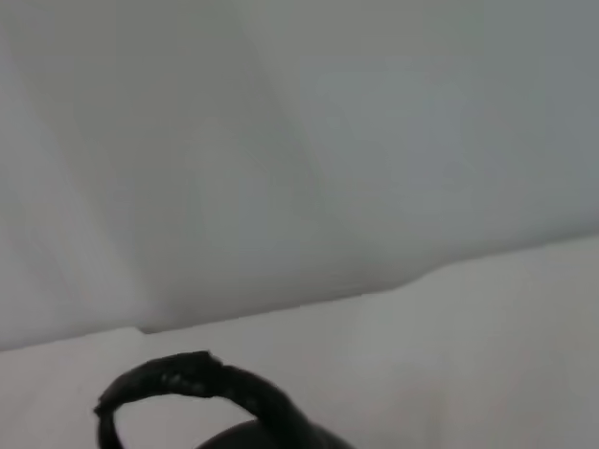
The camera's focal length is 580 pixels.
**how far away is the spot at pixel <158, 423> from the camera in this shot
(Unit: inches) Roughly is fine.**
~20in

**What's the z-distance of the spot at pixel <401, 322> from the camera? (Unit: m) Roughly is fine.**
~0.49m

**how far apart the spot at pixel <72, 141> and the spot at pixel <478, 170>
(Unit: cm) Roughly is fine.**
~39cm

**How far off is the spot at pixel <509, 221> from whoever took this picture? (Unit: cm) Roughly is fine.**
~49cm

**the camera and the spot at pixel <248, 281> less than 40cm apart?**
No

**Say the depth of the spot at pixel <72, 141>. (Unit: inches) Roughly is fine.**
~23in

